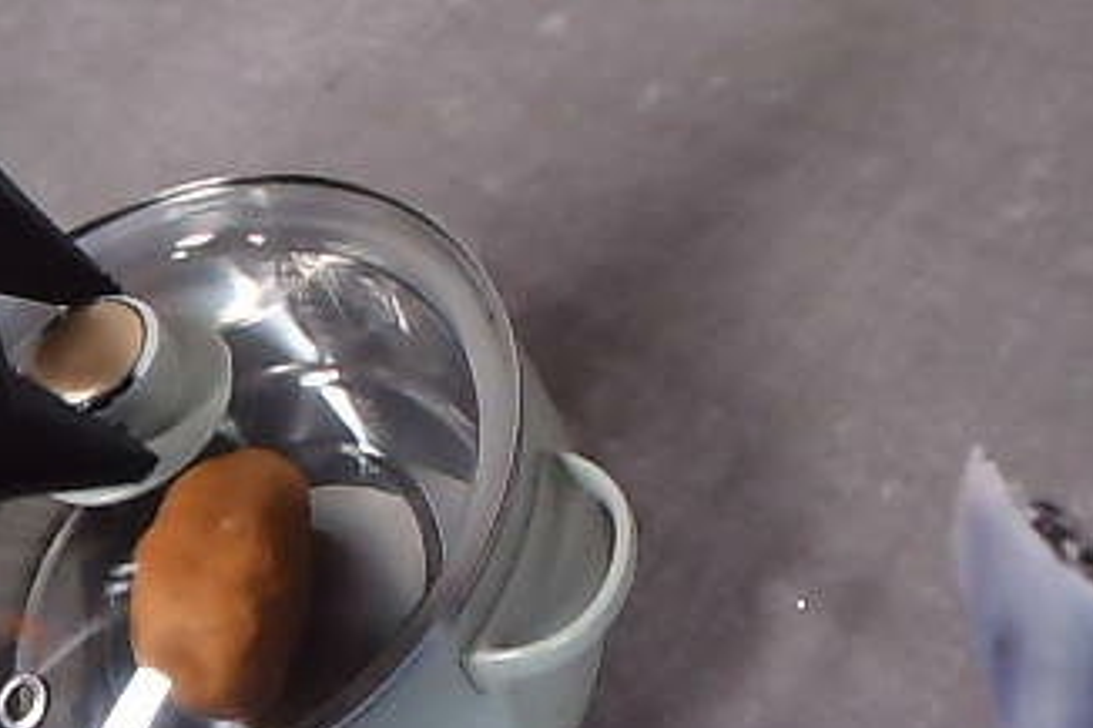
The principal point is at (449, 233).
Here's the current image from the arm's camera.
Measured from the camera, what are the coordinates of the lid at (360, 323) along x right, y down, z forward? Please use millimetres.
(-32, 33, 546)
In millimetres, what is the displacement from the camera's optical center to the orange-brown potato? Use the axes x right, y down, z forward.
(-73, 103, 492)
